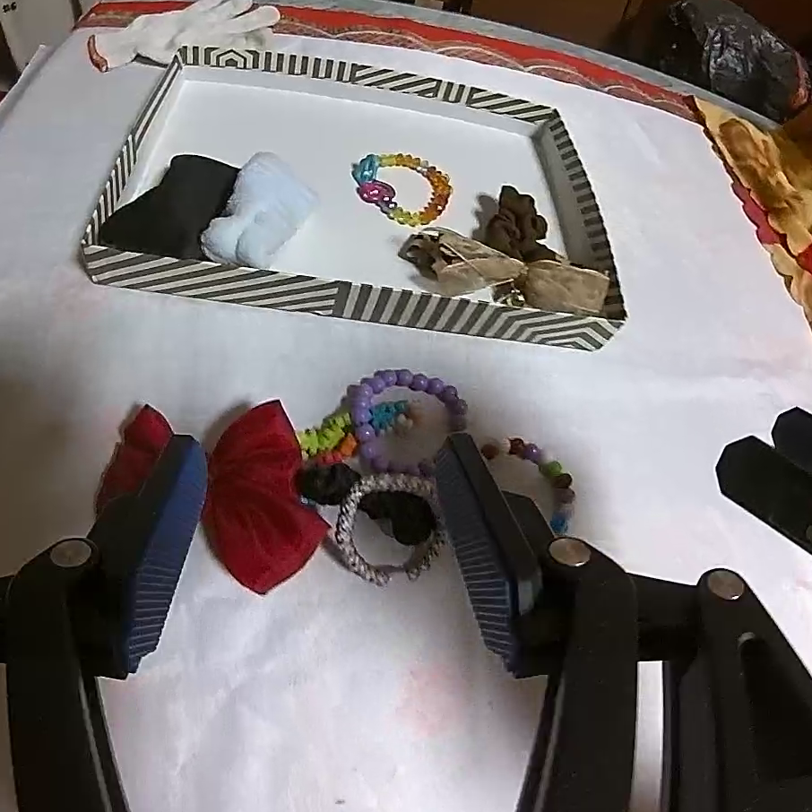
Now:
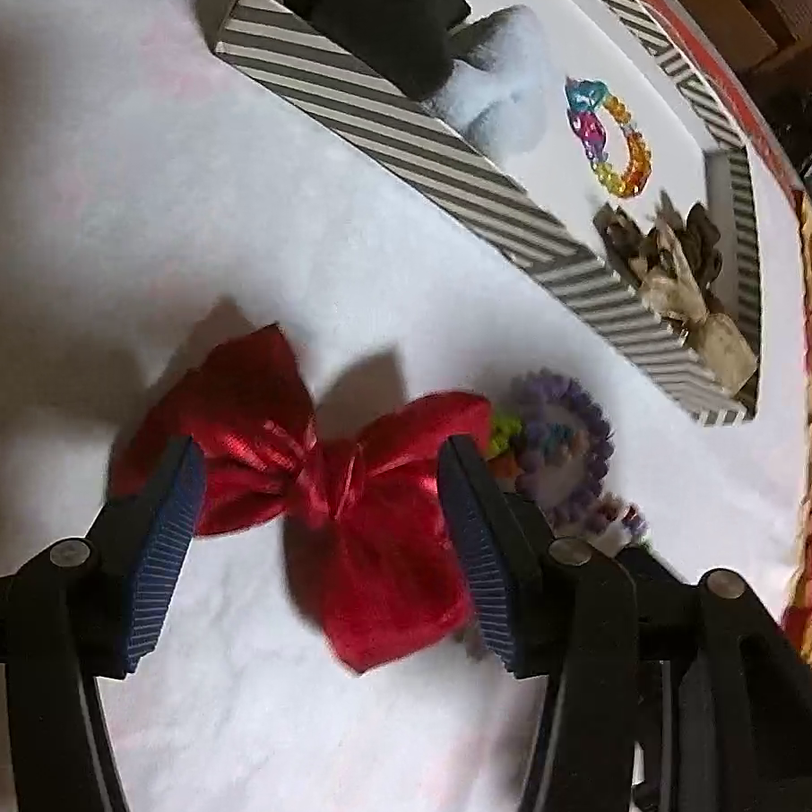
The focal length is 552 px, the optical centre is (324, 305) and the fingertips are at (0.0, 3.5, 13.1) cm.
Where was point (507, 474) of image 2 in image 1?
[353, 452]
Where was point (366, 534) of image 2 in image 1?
[230, 503]
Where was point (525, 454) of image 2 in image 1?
[358, 433]
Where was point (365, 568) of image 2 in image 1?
[236, 523]
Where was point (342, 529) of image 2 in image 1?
[216, 503]
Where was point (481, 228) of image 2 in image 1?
[280, 305]
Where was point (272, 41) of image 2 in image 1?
[111, 264]
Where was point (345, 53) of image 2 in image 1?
[141, 254]
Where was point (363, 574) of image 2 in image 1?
[236, 527]
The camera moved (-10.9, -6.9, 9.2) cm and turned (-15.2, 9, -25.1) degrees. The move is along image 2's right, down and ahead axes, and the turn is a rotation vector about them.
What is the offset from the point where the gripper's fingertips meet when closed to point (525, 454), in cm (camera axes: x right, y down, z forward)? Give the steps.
Same point in image 1: (358, 433)
Lens distortion: significant, but it mostly cancels in the depth
With the camera's turn undone = (358, 433) rotated by (15.2, -9, 25.1) degrees = (248, 273)
Parallax in x = 248 - 525 = -277 px
Pixels from centre = 248 - 324 = -76 px
Depth = (focal length · move right - pixels from centre · move ahead) / parallax = (552 · (-10.9) - (-76) · 9.2) / (-277) = (-6016.8 - (-699.2)) / (-277) = -5317.6 / (-277) = 19.2 cm
Right of the camera ≈ 7.5 cm
Down from the camera ≈ 5.6 cm
From the fingertips = (right, down, depth) - fingertips = (7.5, 5.6, 19.2) - (0.0, 3.5, 13.1) = (7.5, 2.1, 6.1) cm
Between the fingers? no
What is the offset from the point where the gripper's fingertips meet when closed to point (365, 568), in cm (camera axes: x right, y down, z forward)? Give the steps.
Same point in image 1: (236, 523)
Lens distortion: significant, but it mostly cancels in the depth
With the camera's turn undone = (236, 523) rotated by (15.2, -9, 25.1) degrees = (100, 302)
Parallax in y = 302 - 568 = -266 px
Pixels from centre = 302 - 305 = -3 px
Depth = (focal length · move down - pixels from centre · move ahead) / parallax = (552 · (-6.9) - (-3) · 9.2) / (-266) = (-3808.8 - (-27.6)) / (-266) = -3781.2 / (-266) = 14.2 cm
Right of the camera ≈ 1.1 cm
Down from the camera ≈ 7.4 cm
From the fingertips = (right, down, depth) - fingertips = (1.1, 7.4, 14.2) - (0.0, 3.5, 13.1) = (1.1, 3.9, 1.1) cm
Between the fingers? no
